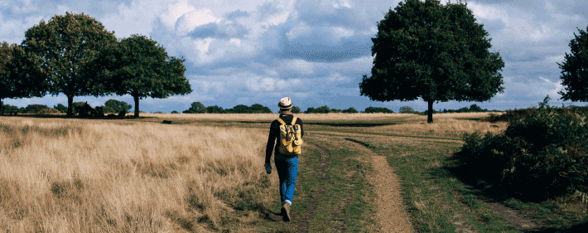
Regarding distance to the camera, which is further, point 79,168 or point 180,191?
point 79,168

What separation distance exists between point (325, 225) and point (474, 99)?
3710 centimetres

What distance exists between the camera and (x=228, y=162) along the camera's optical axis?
446 inches

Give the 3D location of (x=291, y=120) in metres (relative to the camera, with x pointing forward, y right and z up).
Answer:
(6.43, -0.04, -0.08)

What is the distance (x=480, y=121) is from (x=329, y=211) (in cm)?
3211

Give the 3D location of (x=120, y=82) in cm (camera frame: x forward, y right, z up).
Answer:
(4419, -2234, 437)

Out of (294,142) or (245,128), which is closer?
(294,142)

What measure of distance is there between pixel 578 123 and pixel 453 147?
8.18 m

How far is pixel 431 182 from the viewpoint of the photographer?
10.0m

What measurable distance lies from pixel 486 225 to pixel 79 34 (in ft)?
176

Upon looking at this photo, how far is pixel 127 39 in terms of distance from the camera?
4675 cm

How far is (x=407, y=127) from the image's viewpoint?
31.7 meters

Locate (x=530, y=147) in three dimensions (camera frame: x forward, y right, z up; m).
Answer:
(9.73, 6.70, -0.87)

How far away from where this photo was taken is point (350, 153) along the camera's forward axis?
15.7 metres

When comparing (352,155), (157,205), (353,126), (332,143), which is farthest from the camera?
(353,126)

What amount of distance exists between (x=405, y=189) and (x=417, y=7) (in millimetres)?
31836

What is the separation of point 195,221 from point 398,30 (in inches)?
1273

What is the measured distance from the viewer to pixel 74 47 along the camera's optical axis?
4606cm

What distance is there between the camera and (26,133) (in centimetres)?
1644

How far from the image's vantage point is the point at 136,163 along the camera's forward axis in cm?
1058

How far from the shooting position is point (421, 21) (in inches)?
1406

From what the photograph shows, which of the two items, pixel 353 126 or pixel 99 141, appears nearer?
pixel 99 141

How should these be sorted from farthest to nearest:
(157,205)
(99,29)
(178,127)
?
(99,29)
(178,127)
(157,205)
